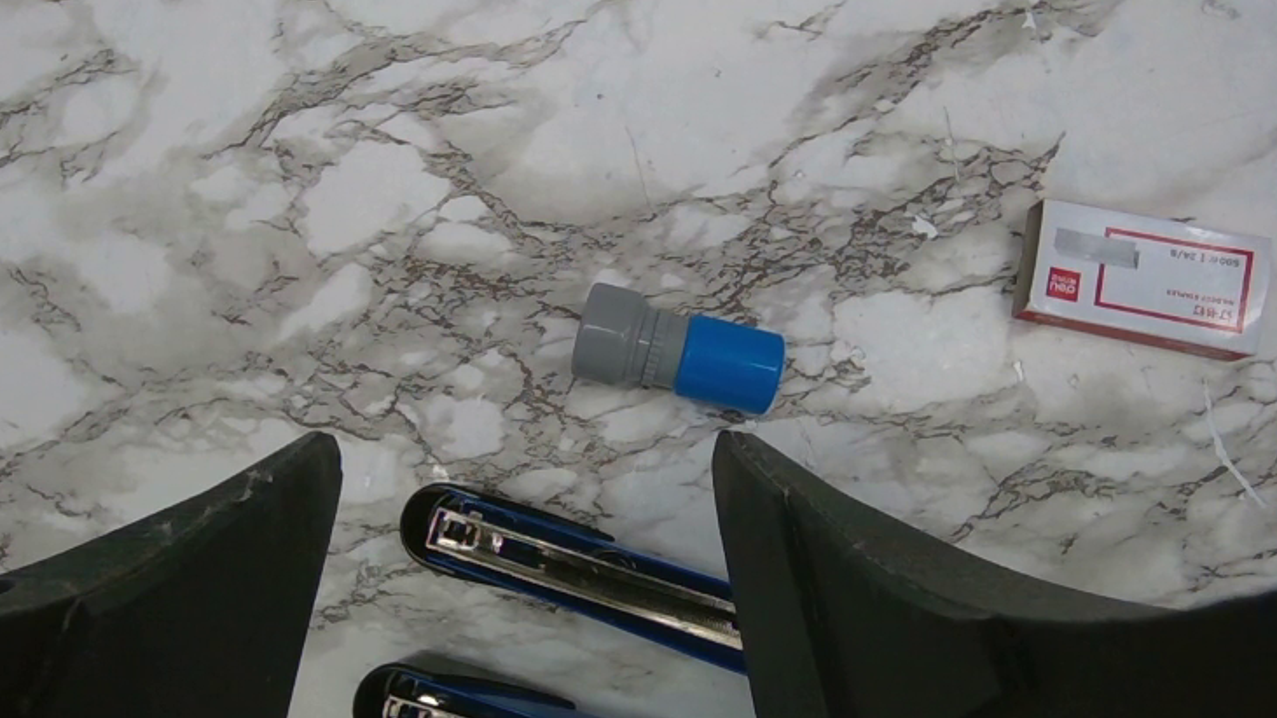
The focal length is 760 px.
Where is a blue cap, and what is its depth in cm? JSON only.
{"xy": [731, 365], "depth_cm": 23.7}
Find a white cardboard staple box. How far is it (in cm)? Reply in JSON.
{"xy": [1138, 278], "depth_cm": 23.9}
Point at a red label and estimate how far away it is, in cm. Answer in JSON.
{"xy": [1061, 278], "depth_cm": 24.2}
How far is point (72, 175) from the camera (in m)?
0.305
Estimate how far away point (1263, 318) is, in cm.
24.3
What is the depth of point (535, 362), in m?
0.270
